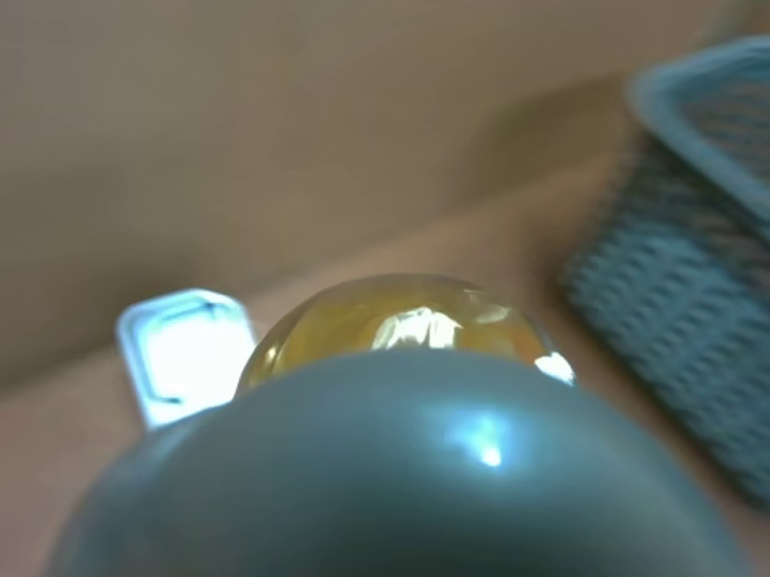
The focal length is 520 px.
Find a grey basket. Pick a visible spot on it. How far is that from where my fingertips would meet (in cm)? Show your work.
Where the fingertips would meet: pixel (389, 473), depth ≈ 9.5 cm
Grey basket: pixel (737, 279), depth ≈ 42.8 cm
Forward = object depth - fingertip depth = 42.8 - 9.5 = 33.3 cm
Right of the fingertips ≈ 28.4 cm
Down from the fingertips ≈ -4.2 cm
Total distance = √(forward² + right² + down²) = √(33.3² + 28.4² + (-4.2)²) = 44.0 cm
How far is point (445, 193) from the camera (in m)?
0.653
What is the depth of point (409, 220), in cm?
65.3
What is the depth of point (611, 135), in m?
0.785
